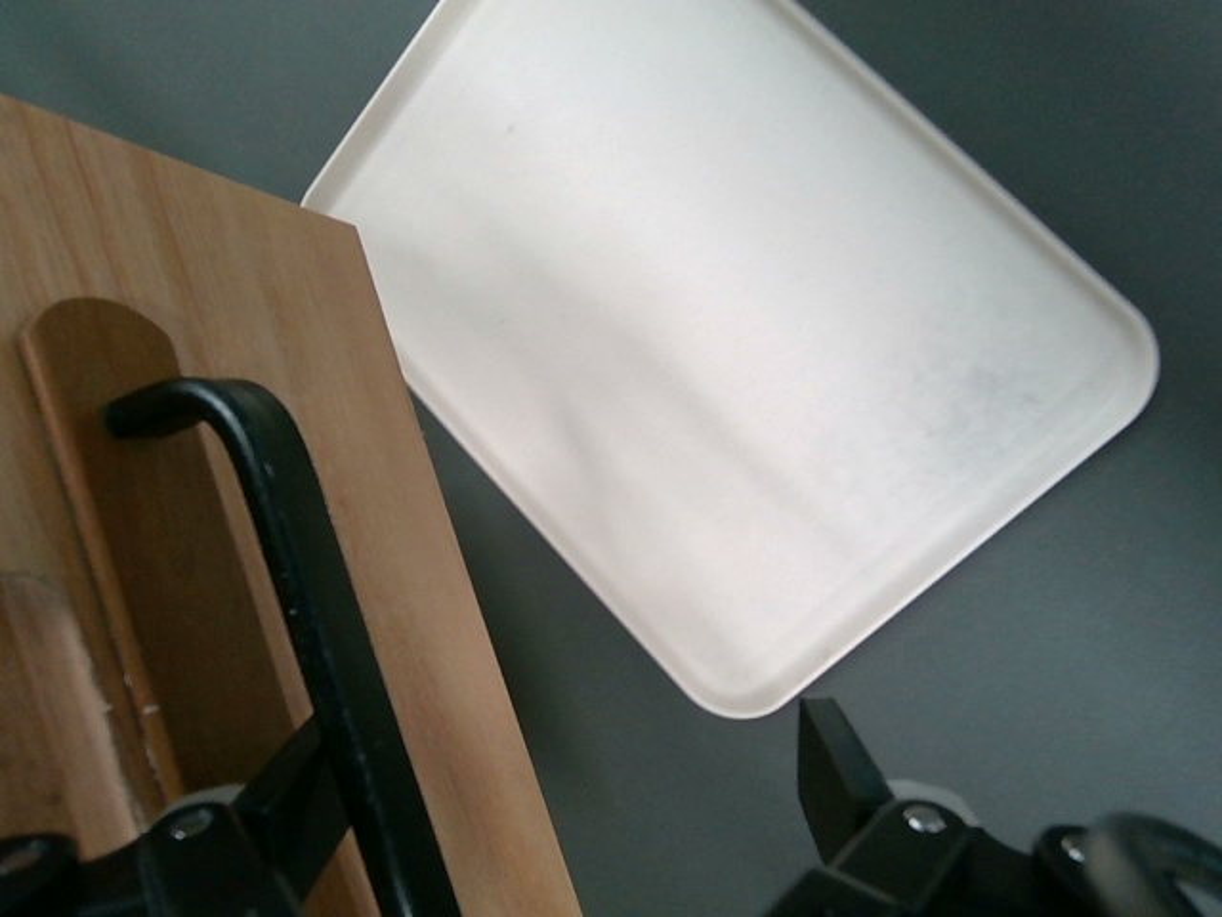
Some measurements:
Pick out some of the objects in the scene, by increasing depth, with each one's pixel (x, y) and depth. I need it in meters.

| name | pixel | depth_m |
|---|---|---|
| wooden box with handle | [147, 661] | 0.132 |
| white plastic tray | [758, 350] | 0.363 |

